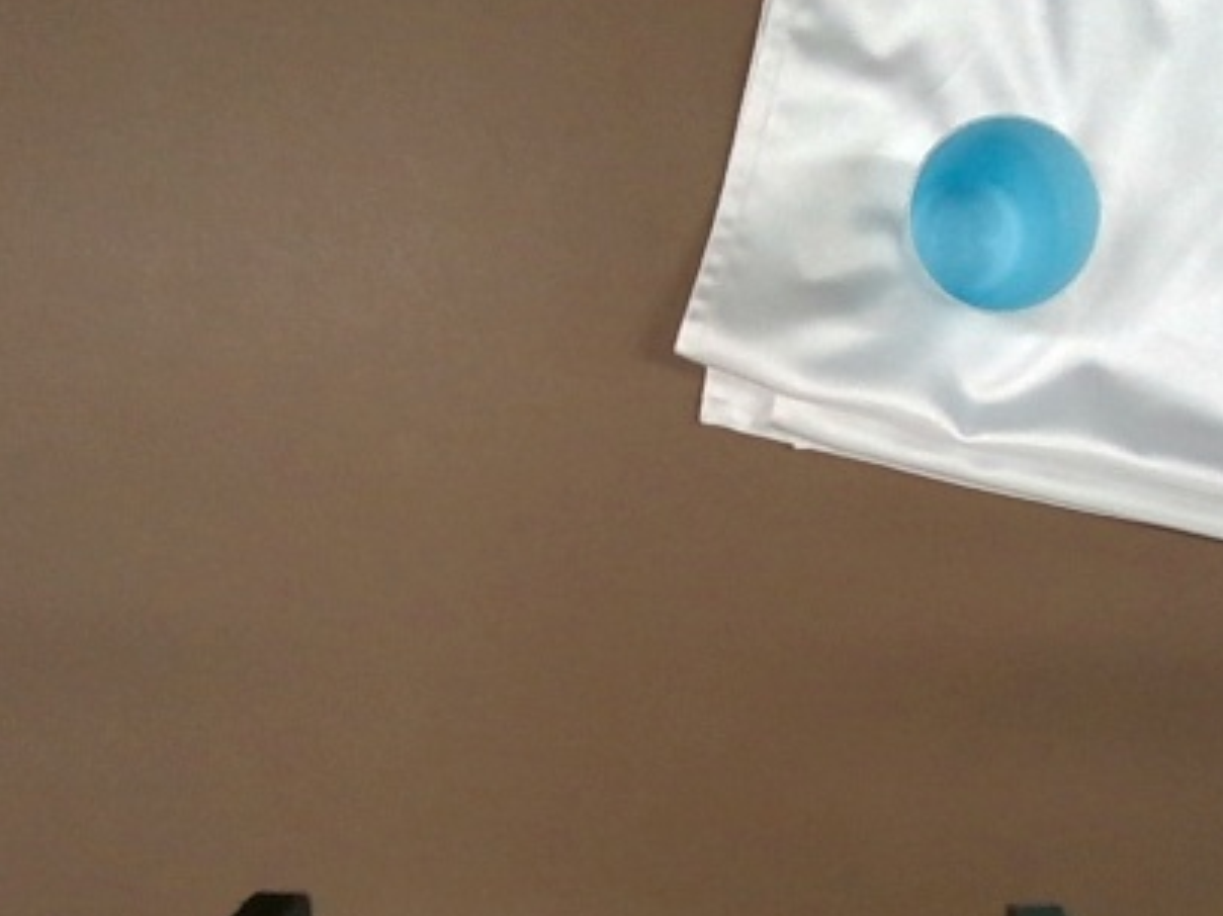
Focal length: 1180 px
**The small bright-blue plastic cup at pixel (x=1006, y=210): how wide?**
7 cm

